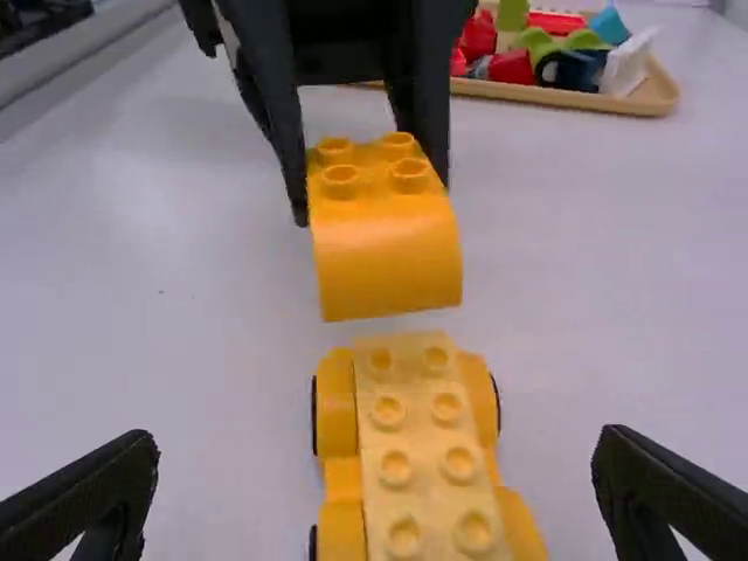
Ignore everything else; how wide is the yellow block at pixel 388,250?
3.1 centimeters.

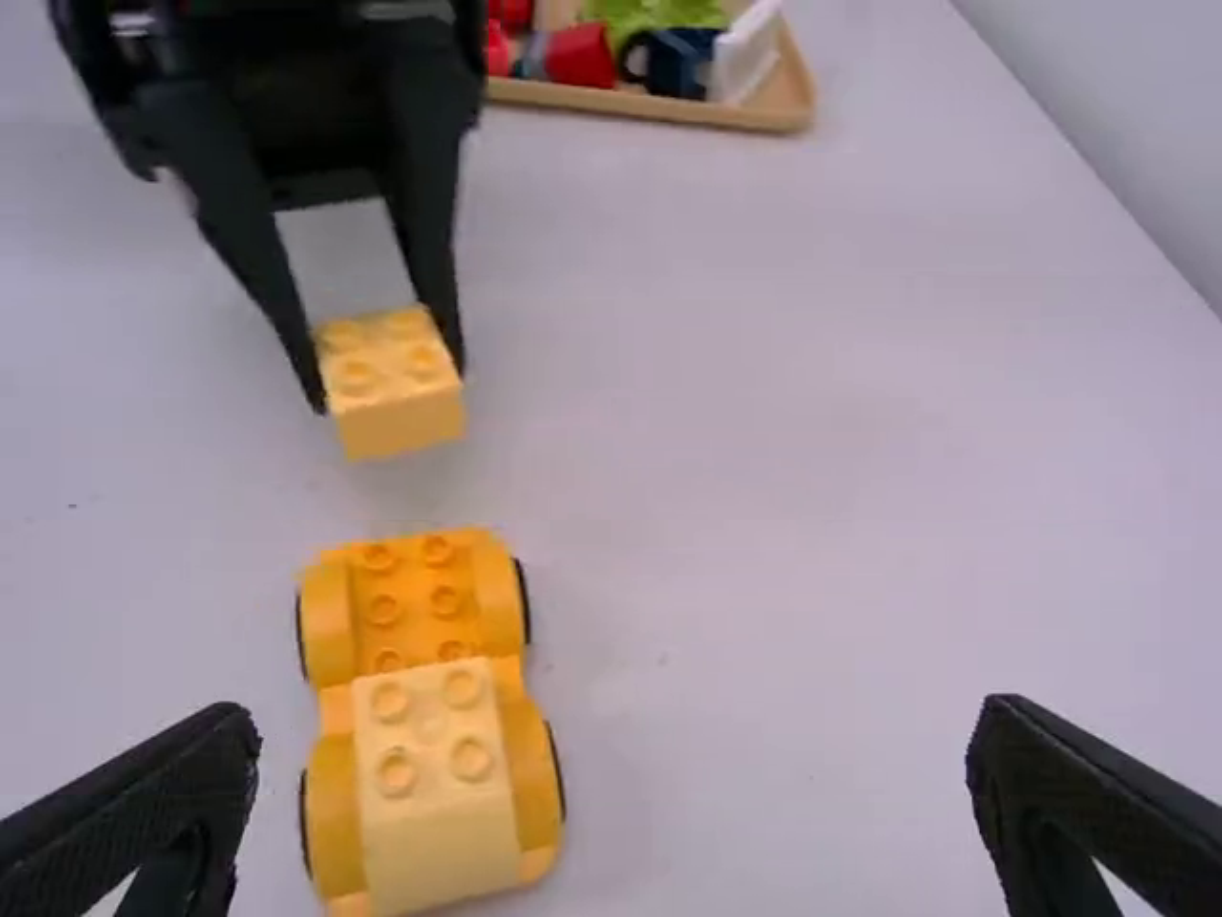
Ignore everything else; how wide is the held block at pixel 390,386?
3.1 centimeters.

